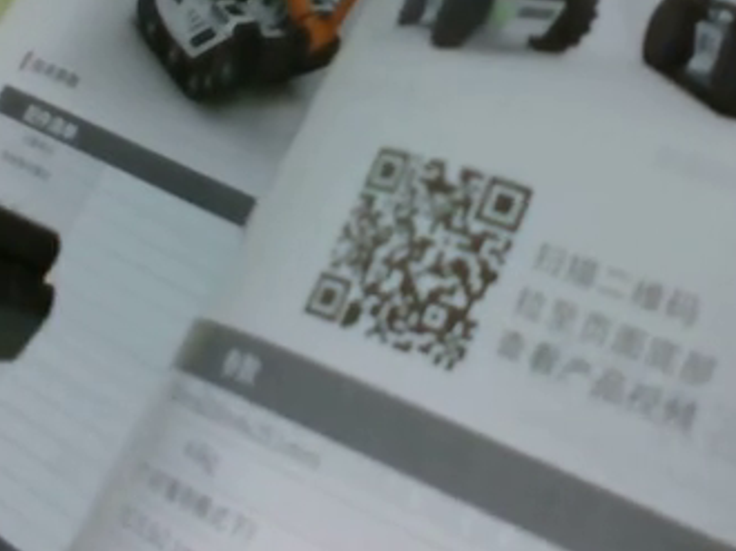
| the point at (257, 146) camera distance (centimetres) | 30.7 |
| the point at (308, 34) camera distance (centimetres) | 31.3 |
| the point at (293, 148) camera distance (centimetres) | 30.1 |
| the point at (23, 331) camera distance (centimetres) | 20.3 |
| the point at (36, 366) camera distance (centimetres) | 31.3 |
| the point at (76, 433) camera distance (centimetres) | 30.1 |
